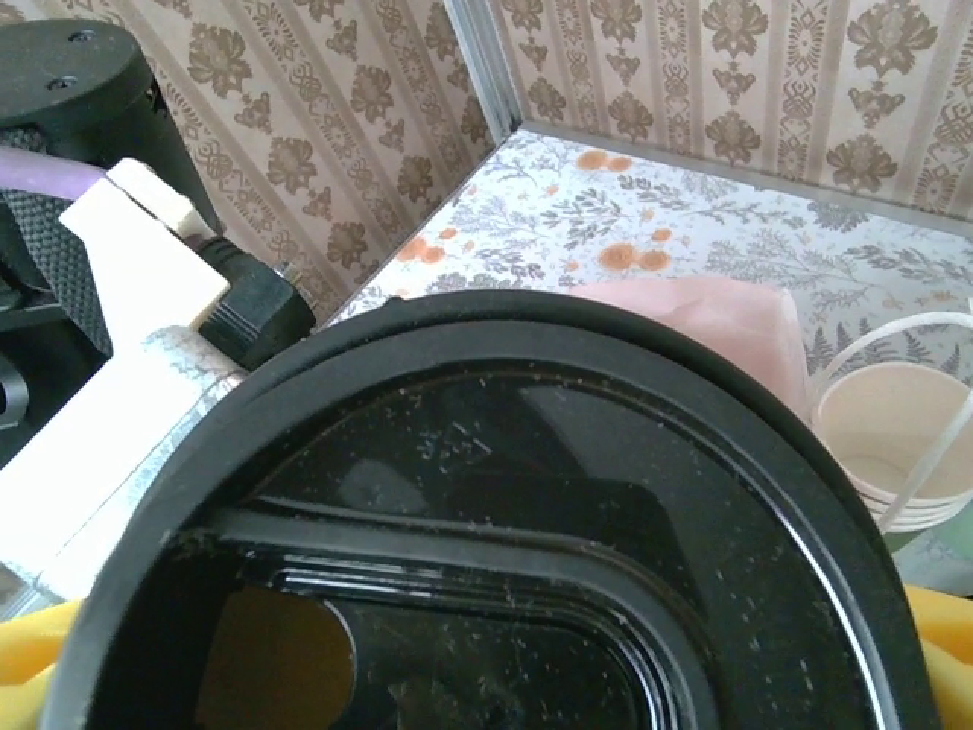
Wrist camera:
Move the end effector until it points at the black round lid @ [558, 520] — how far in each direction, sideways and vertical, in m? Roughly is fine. 0.01 m right, then 0.03 m up.
